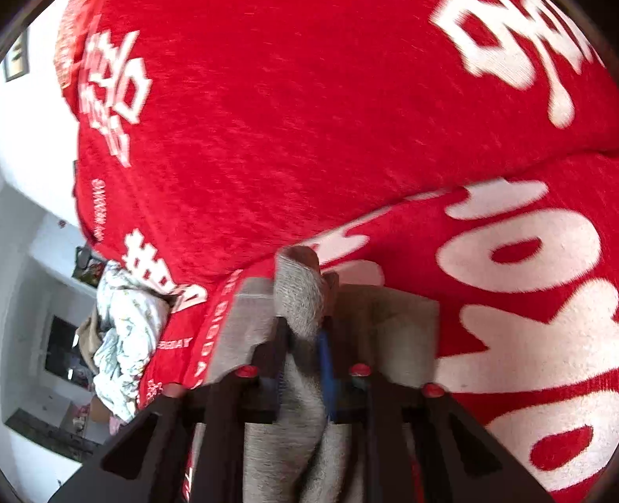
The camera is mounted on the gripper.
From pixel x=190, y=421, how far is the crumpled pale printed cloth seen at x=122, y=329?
roughly 88.6 cm
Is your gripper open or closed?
Partly open, fingers apart
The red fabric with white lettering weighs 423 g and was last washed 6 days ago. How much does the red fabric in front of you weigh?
423 g
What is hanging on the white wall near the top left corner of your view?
It looks like a small picture in a dark frame.
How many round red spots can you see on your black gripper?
There are four round red spots on the gripper.
